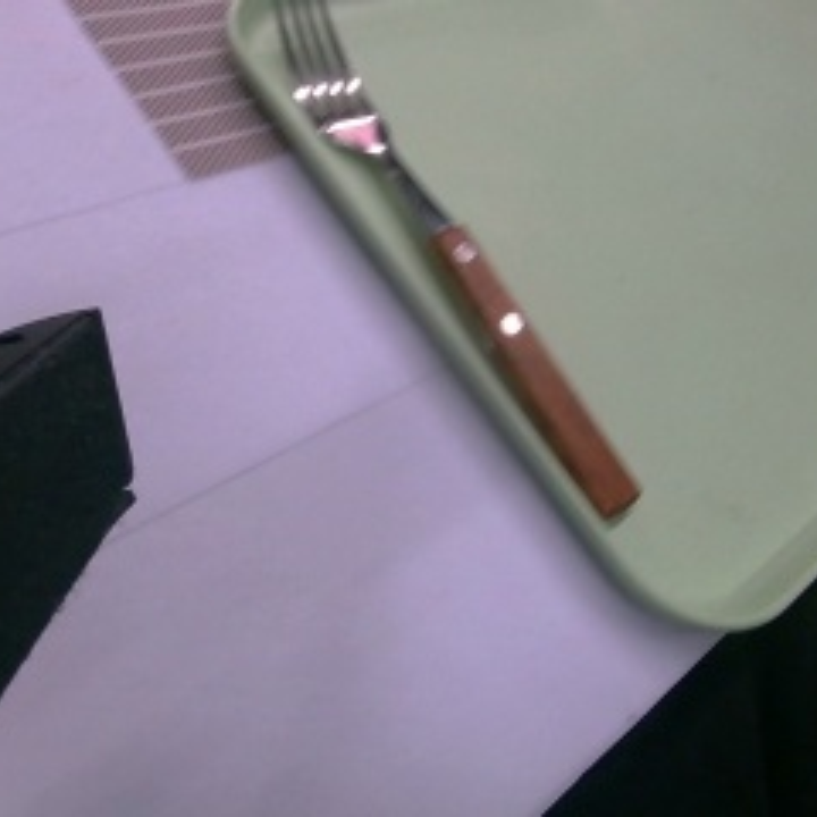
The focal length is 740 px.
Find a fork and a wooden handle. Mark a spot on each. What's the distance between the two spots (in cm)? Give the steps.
Fork: at (331, 97), depth ≈ 25.6 cm
Wooden handle: at (553, 403), depth ≈ 20.9 cm
Offset across the image ≈ 12.7 cm
Depth offset = 25.6 − 20.9 = 4.7 cm
Straight-line distance = √(offset across the image² + depth offset²) = √(12.7² + 4.7²) = 13.5 cm
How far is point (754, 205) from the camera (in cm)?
29.7
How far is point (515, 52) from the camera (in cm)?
29.8
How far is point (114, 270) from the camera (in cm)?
20.2
